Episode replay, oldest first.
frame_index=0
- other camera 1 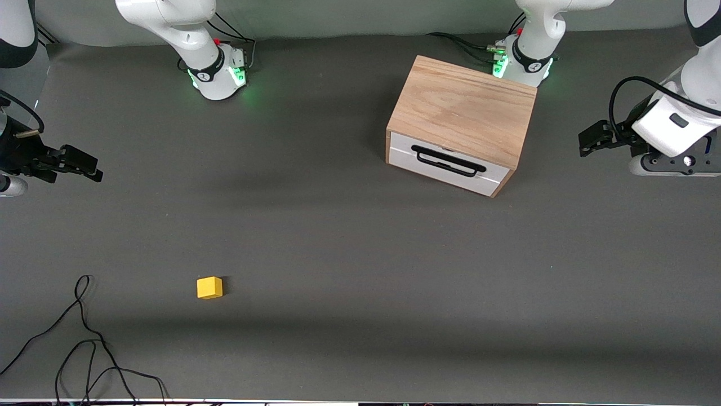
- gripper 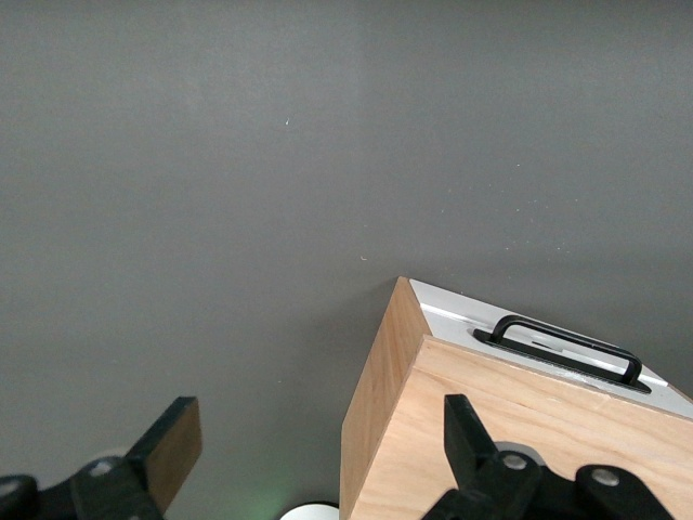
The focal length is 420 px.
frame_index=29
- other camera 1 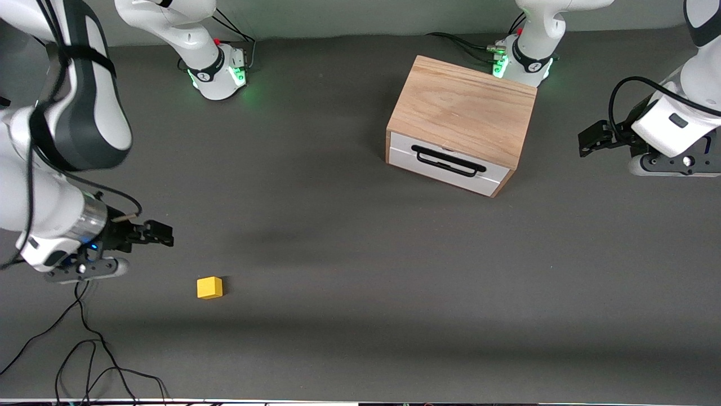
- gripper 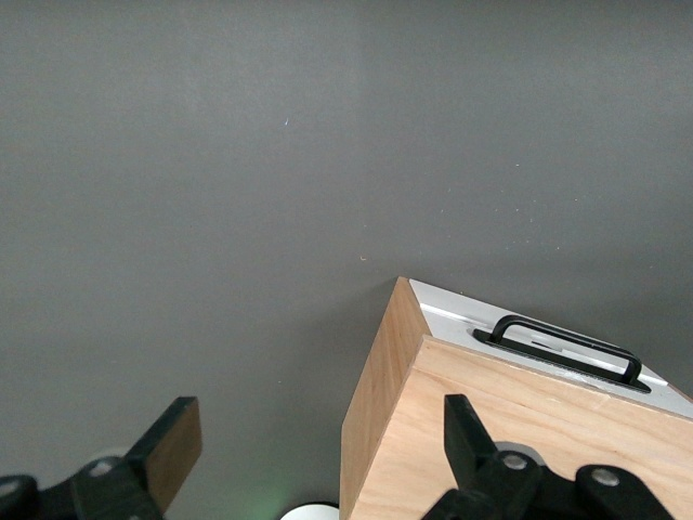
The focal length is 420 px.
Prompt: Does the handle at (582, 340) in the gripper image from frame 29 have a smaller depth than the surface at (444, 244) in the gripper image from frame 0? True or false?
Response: True.

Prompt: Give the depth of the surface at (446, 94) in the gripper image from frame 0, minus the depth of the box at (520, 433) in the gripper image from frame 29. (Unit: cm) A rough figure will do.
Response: 12 cm.

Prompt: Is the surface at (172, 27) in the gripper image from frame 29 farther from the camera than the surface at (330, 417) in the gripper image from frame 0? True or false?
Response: False.

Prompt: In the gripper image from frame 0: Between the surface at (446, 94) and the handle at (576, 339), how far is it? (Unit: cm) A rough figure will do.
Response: 33 cm.

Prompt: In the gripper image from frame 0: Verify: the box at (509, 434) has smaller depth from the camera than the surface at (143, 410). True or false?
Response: True.

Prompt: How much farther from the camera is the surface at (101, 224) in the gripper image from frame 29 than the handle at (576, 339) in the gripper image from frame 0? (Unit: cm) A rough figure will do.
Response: 14 cm.

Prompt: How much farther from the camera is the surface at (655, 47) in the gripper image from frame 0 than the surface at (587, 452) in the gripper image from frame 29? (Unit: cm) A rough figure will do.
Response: 10 cm.

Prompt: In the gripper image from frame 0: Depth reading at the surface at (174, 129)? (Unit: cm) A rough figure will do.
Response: 53 cm.

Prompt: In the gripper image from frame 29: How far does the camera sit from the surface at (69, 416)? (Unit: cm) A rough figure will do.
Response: 64 cm.

